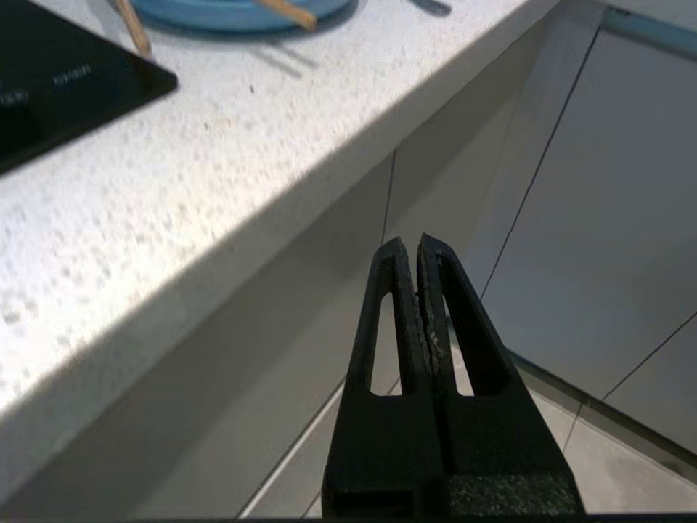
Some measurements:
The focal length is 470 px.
[request] Tell me how far into the scene the point at (607,452) sits, measured from the camera. In cm, please.
[reply] 99.0 cm
[request] Please determine whether the point at (529,242) is closer to the camera than the point at (563,149).
[reply] no
[request] Let me check the distance from the point at (607,452) to the point at (585,377). In cm, please.
[reply] 20.0 cm
[request] Compare the point at (585,377) with the point at (351,213): which one is closer to the camera?
[reply] the point at (351,213)
[request] how far the point at (658,360) from the point at (529,242)
In cm, please.
[reply] 31.7 cm
[request] what is distance of the point at (115,57) to the camera
In cm, please.
[reply] 24.0 cm
